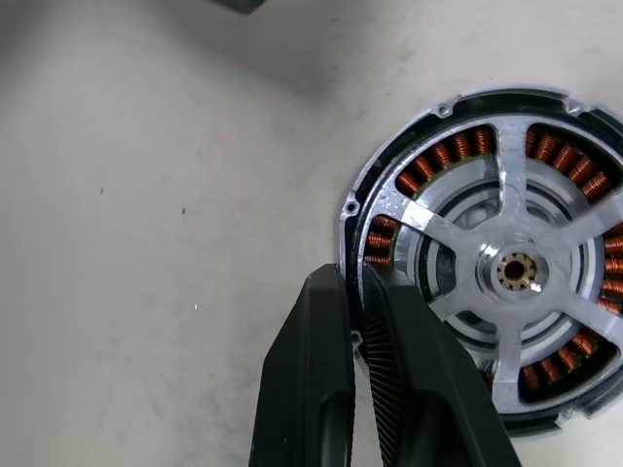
Along the camera's viewing axis, pixel [300, 232] is 11.6 cm out.
The estimated depth of pixel [148, 123] from the camera is 10.8 cm.
From the viewpoint of this photo, the spoked rotor @ [516, 269] is 9.7 cm away.
The vector from the spoked rotor @ [516, 269] to pixel [294, 110] has a length of 7.5 cm.
The camera depth at pixel [535, 403] is 10.0 cm.
The distance from the camera to pixel [294, 110] is 11.4 cm.
Straight-line distance, pixel [230, 221] to pixel [148, 123]: 3.6 cm.
